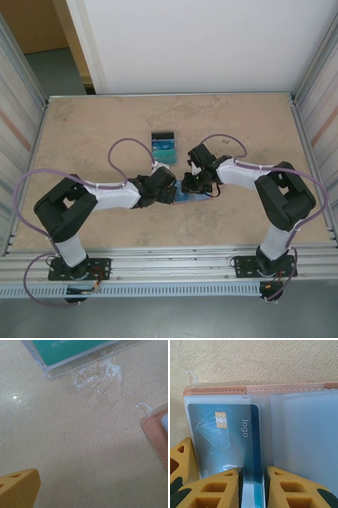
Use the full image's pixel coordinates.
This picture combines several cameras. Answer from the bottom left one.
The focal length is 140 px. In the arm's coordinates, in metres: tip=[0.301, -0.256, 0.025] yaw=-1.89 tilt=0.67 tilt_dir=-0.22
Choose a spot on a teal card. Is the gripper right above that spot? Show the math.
Teal card: at (71, 350)
Spot straight below the gripper: (106, 471)
Error right in the image ~ -0.028 m
Error up in the image ~ 0.094 m
Image right, in the arm's axes = (cos(yaw), sin(yaw)) = (cos(-1.89), sin(-1.89)) = (-0.314, -0.949)
Image up, in the arm's axes = (-sin(yaw), cos(yaw)) = (0.949, -0.314)
Move = error right * image right + error up * image up = -0.028 * (-0.314, -0.949) + 0.094 * (0.949, -0.314) = (0.098, -0.003) m
Target = tip + move = (0.301, -0.256) + (0.098, -0.003) = (0.399, -0.259) m
Length of the move = sqrt(0.098**2 + (-0.003)**2) = 0.098 m
Lined up (within 0.02 m)? 0.098 >= 0.02, so no
